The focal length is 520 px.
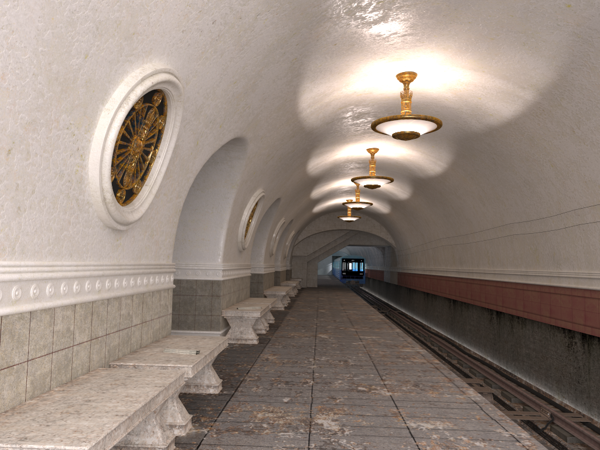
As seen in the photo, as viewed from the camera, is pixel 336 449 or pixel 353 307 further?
pixel 353 307

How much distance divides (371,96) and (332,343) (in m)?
4.01

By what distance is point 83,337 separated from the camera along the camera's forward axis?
3.35 meters

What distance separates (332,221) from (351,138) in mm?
15702

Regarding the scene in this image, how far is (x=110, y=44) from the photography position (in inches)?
117

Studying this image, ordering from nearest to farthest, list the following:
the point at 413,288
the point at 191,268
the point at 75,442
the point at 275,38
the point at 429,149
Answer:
the point at 75,442, the point at 275,38, the point at 191,268, the point at 429,149, the point at 413,288

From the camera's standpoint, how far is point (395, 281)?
27981 millimetres

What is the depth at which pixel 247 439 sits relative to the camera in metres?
3.68

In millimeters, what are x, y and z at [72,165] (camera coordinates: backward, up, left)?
(-3026, 346, 1326)

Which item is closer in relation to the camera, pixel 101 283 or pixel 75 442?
pixel 75 442

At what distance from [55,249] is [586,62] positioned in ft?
18.4

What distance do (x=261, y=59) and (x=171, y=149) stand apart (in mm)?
1503

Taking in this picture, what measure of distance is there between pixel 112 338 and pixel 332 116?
604 centimetres

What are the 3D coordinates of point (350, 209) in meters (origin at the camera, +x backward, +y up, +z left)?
(-21.86, 0.65, -2.11)

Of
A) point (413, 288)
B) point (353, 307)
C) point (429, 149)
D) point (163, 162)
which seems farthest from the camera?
point (413, 288)

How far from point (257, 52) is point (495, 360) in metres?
10.0

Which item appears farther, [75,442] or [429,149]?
[429,149]

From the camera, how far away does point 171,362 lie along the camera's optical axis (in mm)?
3809

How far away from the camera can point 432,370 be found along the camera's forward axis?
6.33 metres

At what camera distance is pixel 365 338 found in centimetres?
888

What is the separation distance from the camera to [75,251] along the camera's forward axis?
3.22 m

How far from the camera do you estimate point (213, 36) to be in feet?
13.3

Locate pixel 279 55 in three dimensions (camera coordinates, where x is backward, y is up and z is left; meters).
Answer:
(-5.41, 1.76, 0.22)
